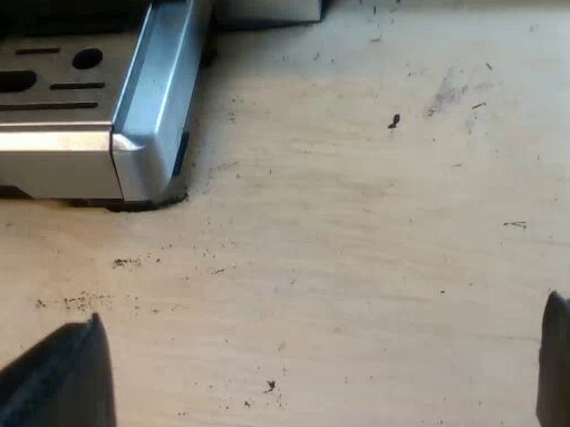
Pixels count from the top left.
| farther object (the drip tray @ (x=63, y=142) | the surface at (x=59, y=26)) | surface at (x=59, y=26) |
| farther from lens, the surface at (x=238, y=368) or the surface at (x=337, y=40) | surface at (x=337, y=40) |
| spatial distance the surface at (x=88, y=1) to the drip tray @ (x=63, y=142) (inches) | 4.8 |
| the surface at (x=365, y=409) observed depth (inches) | 13.4 |
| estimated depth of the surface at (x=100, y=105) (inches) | 16.1 |
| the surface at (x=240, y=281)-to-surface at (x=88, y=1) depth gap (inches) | 2.8 |
